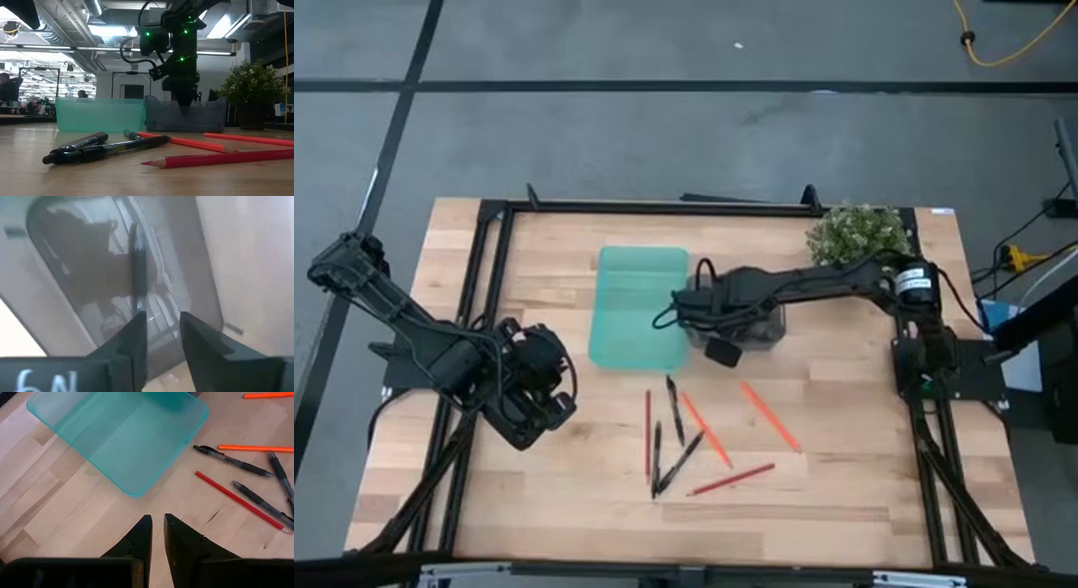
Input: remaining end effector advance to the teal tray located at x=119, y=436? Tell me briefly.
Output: 262 mm forward.
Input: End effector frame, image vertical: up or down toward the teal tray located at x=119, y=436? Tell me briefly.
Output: Nudge it up.
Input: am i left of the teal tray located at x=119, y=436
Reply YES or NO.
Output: NO.
